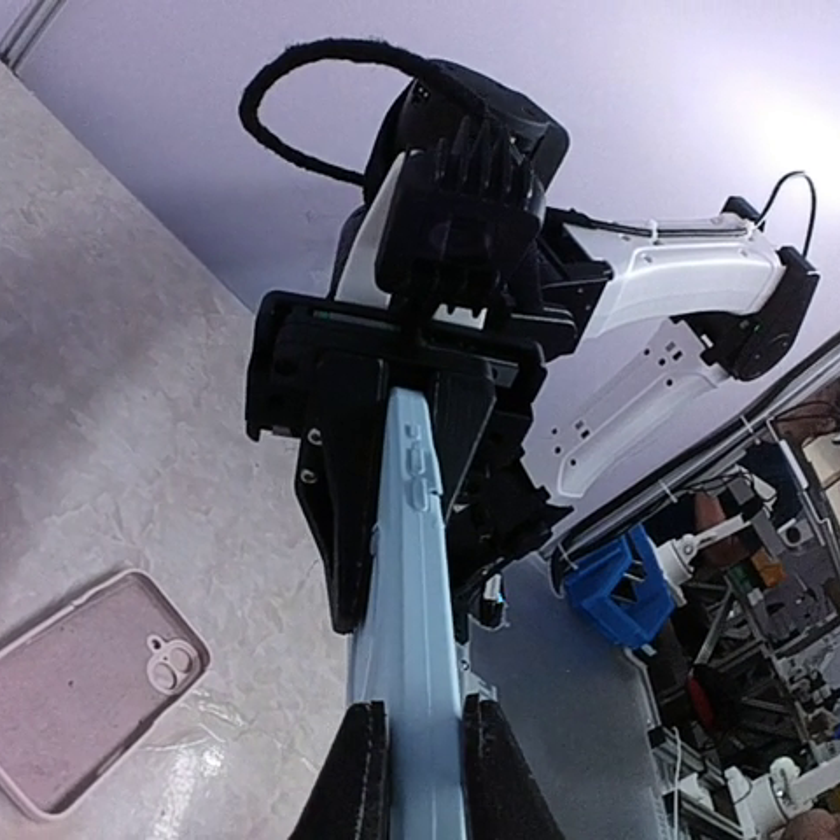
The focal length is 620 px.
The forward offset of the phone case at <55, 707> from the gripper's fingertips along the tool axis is 3.6 in.
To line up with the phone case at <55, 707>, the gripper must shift left.
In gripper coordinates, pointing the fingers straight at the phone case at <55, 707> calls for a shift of 6.6 in to the left and 5.4 in down.
